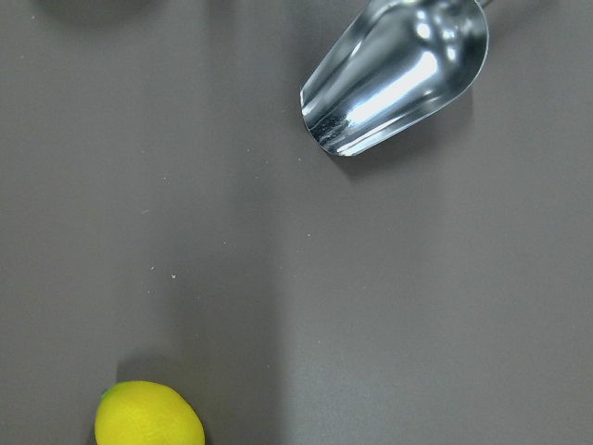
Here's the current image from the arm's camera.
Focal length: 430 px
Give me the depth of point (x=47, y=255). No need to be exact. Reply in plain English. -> 370 millimetres from the camera.
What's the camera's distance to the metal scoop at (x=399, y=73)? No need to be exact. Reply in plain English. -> Estimated at 327 millimetres.
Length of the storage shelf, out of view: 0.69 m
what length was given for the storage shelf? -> 0.69 m
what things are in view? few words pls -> metal scoop, yellow rounded object, grey surface
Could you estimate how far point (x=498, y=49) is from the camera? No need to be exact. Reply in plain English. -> Roughly 347 millimetres from the viewpoint.
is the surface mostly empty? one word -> Yes
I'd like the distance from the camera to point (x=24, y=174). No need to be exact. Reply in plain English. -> Its depth is about 374 millimetres.
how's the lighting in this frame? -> Fairly dim overall, with bright reflections on the shiny metal.
